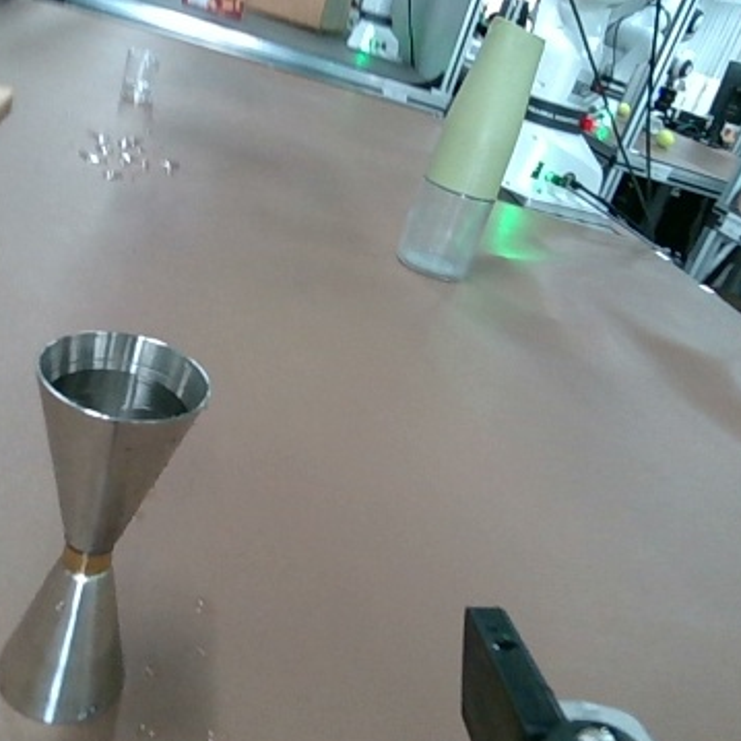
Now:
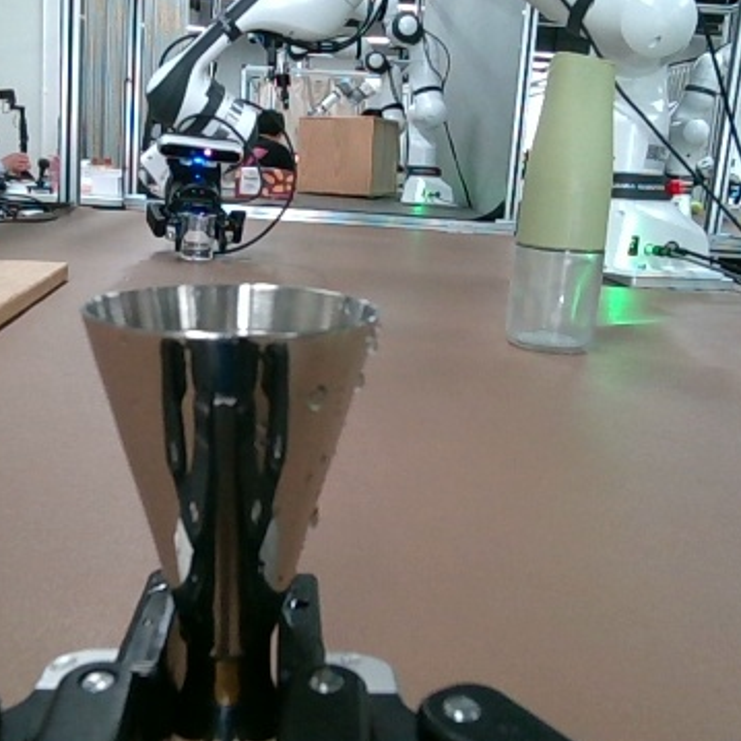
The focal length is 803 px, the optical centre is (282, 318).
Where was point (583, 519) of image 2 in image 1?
[400, 447]
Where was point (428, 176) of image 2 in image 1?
[378, 24]
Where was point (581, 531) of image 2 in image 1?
[395, 457]
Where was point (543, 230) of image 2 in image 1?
[448, 170]
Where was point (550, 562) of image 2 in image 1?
[365, 480]
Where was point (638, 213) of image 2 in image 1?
[549, 141]
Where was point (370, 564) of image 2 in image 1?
[239, 463]
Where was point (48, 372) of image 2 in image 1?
out of view
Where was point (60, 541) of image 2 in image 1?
[15, 412]
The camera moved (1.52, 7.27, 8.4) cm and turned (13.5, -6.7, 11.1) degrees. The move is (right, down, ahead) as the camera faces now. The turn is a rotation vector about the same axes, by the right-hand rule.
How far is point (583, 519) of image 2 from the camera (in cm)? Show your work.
Match in image 1: (400, 447)
Lens distortion: small
Corrected for the turn = (400, 447) rotated by (-13.5, 6.7, -11.1) degrees = (554, 620)
Shift in y = 620 - 519 = 101 px
Pixels from centre = 620 - 318 = 302 px
Depth = (focal length * move down - pixels from centre * move ahead) / shift = (803 * 7.27 - 302 * 8.4) / 101 = (5837.81 - 2536.8) / 101 = 3301.01 / 101 = 32.7 cm
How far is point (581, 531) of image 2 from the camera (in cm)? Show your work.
Match in image 1: (395, 457)
Lens distortion: small
Corrected for the turn = (395, 457) rotated by (-13.5, 6.7, -11.1) degrees = (551, 632)
Shift in y = 632 - 531 = 101 px
Pixels from centre = 632 - 318 = 314 px
Depth = (focal length * move down - pixels from centre * move ahead) / shift = (803 * 7.27 - 314 * 8.4) / 101 = (5837.81 - 2637.6) / 101 = 3200.21 / 101 = 31.7 cm
